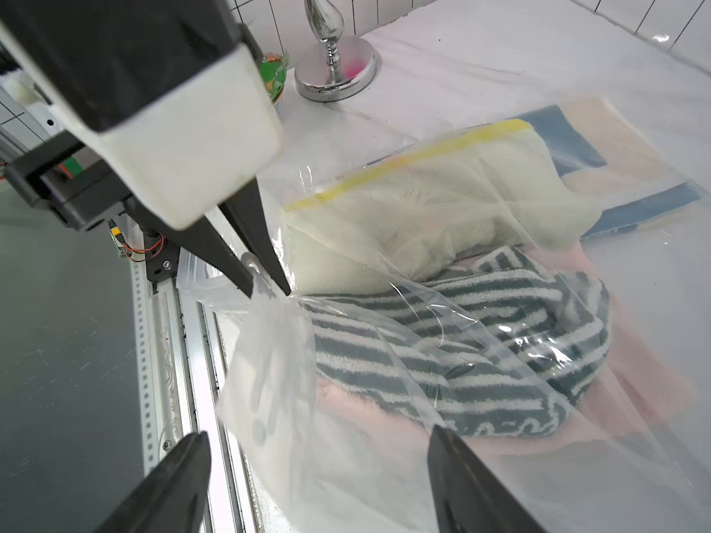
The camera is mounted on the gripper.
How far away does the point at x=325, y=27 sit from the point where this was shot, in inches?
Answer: 20.7 inches.
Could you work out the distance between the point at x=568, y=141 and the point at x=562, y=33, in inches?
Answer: About 9.8 inches, straight-line.
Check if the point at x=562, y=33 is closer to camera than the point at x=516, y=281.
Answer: no
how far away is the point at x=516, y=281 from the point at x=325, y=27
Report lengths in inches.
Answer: Just about 18.5 inches.
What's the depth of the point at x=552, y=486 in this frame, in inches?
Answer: Approximately 11.7 inches.
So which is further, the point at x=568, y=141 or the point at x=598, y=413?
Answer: The point at x=568, y=141 is the farther one.
